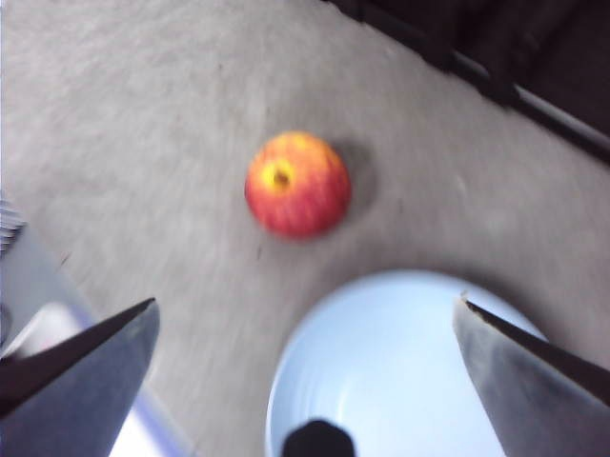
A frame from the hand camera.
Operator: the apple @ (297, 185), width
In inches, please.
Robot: It's about 3.1 in across.
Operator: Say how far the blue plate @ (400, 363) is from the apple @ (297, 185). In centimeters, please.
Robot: Close to 14.5 cm.
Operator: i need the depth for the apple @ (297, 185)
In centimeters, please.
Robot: It's about 28.6 cm away.
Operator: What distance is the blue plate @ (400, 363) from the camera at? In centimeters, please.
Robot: Its depth is about 30.4 cm.
